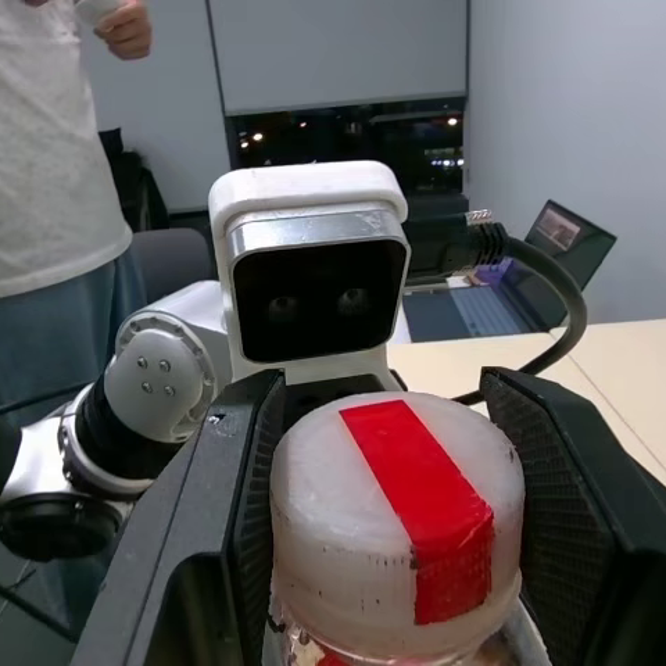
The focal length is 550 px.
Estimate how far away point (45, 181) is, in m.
0.82
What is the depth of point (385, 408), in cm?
9.3
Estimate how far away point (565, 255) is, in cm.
99.2
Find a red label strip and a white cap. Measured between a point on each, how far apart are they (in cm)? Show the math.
Red label strip: at (444, 516), depth ≈ 7.1 cm
White cap: at (398, 486), depth ≈ 7.7 cm
Offset across the image ≈ 0.6 cm
Depth offset = 7.7 - 7.1 = 0.6 cm
Straight-line distance = sqrt(offset across the image^2 + depth offset^2) = sqrt(0.6^2 + 0.6^2) = 0.8 cm
